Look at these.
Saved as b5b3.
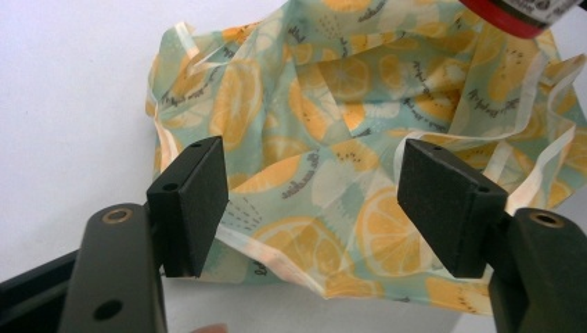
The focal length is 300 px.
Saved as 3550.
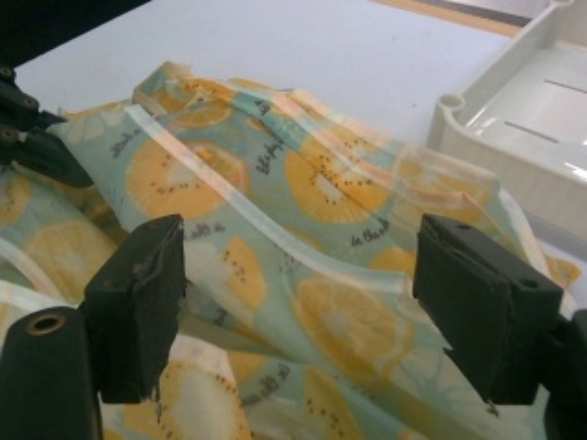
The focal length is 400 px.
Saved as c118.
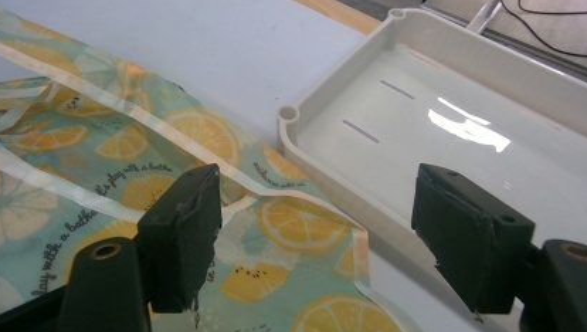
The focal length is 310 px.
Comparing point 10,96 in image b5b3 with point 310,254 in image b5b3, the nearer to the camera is point 310,254 in image b5b3.
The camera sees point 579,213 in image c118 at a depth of 234 mm.
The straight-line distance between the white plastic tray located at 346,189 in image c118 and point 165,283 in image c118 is 139 mm.
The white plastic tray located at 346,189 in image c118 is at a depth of 193 mm.
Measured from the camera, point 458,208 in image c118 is 78 mm away.
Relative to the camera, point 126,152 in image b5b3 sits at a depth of 183 mm.
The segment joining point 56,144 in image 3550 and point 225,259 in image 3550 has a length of 116 mm.
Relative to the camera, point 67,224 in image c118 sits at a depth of 129 mm.
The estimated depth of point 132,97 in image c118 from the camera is 177 mm.
